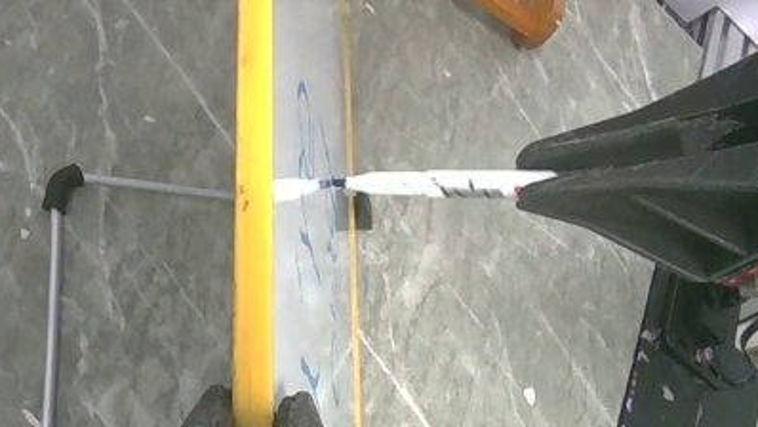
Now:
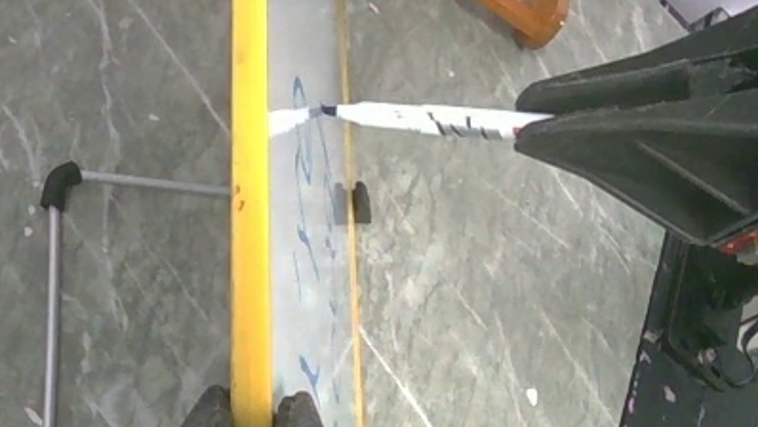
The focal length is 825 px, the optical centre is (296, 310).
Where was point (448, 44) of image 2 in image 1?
[444, 44]
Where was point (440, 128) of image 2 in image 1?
moved
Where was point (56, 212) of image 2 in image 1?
[57, 214]
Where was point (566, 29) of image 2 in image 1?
[563, 28]
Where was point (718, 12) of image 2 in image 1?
[715, 11]
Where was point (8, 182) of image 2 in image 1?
[4, 184]
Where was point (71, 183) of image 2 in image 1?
[73, 186]
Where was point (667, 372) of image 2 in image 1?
[665, 371]
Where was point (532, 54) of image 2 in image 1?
[528, 53]
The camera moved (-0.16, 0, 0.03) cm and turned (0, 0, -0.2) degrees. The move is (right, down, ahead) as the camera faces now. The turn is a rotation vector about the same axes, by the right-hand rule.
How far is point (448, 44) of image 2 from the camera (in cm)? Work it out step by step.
Match in image 1: (444, 44)
Lens distortion: small
Corrected for the turn = (444, 44) rotated by (0, 0, 0.2) degrees = (445, 45)
Shift in x = 445 − 448 = -3 px, too small to triangulate
Depth by eye ≈ 55.0 cm
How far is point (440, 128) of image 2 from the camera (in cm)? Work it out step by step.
Match in image 1: it moved, so can't triangulate
Depth by eye ≈ 28.0 cm
